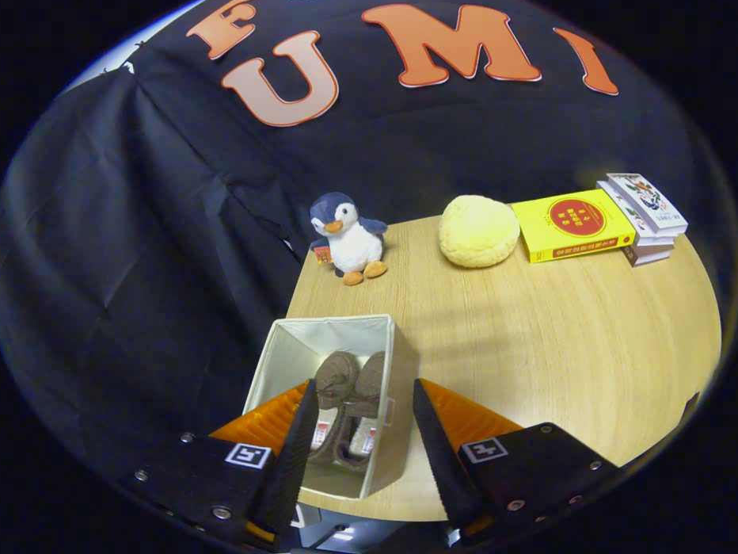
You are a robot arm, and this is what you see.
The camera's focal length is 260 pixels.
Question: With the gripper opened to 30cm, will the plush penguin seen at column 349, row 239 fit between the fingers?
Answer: Yes.

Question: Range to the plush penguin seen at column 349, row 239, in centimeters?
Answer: 53.0

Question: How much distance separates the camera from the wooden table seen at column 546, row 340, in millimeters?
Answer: 336

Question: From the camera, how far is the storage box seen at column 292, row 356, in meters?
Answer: 0.389

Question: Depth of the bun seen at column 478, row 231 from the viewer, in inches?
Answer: 16.4

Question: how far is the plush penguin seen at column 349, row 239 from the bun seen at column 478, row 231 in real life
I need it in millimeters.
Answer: 257

